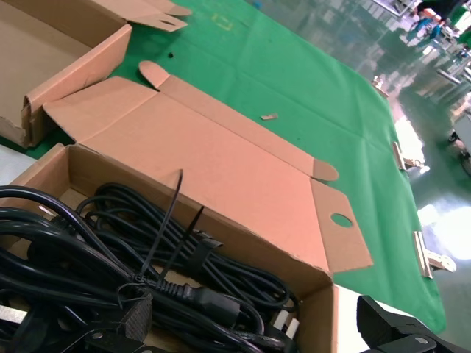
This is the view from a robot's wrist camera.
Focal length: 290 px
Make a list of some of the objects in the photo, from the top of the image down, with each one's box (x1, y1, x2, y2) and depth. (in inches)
open cardboard box: [0, 0, 191, 147]; 12.9 in
open cardboard box: [14, 63, 372, 353]; 11.3 in
metal clamp: [371, 76, 389, 99]; 29.8 in
brown cardboard scrap: [261, 113, 278, 121]; 17.8 in
metal clamp: [392, 141, 407, 171]; 22.4 in
metal clamp: [414, 232, 457, 279]; 17.1 in

